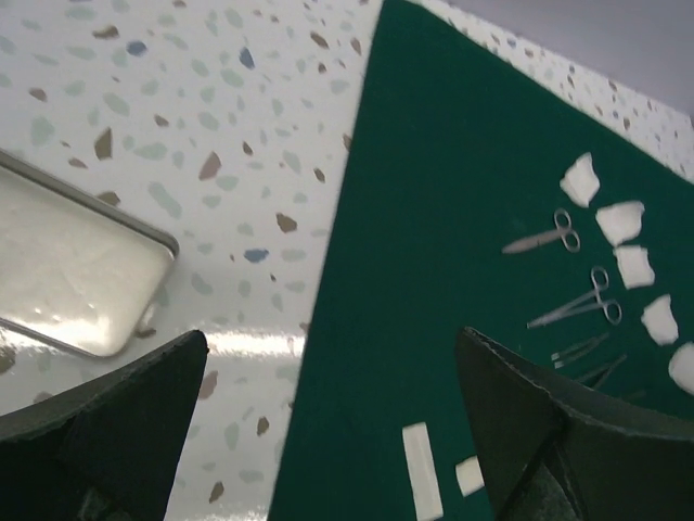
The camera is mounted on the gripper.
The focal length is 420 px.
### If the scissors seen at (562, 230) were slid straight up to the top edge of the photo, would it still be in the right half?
Yes

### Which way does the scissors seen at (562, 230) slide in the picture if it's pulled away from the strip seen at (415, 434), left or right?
Right

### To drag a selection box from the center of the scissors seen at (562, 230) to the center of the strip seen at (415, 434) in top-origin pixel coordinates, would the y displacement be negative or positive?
Positive

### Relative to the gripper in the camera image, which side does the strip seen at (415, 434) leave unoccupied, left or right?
Left

